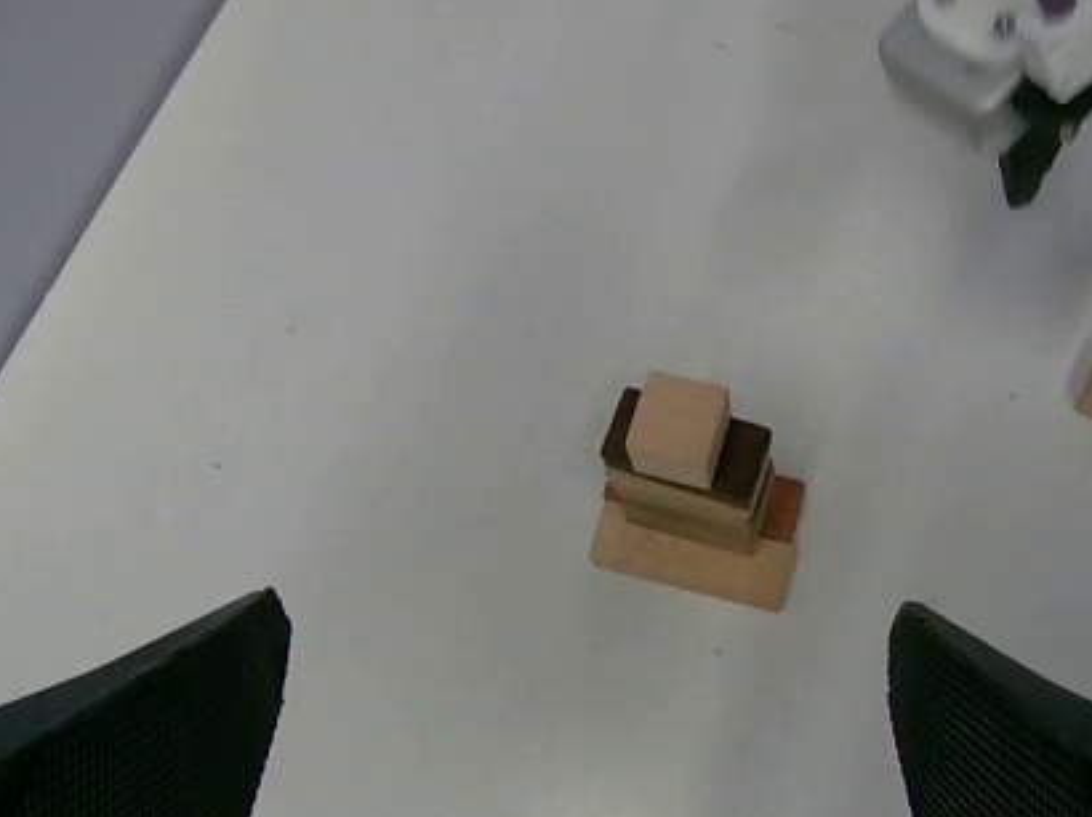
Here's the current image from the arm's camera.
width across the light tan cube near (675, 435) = 0.033 m.
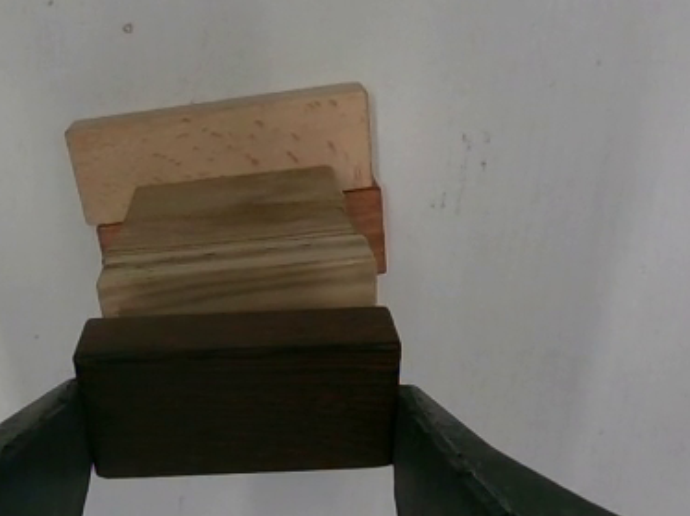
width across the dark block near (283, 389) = 0.032 m.
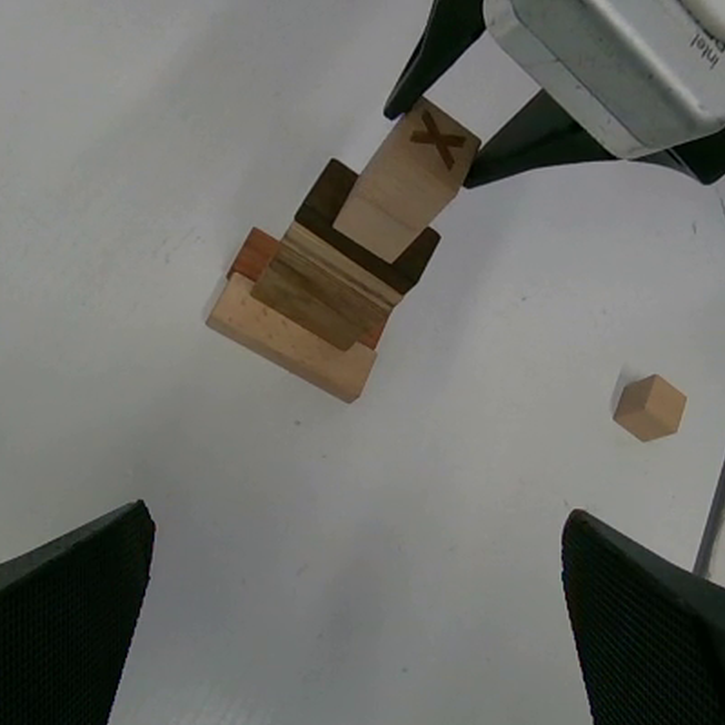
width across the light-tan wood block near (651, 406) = 0.043 m.
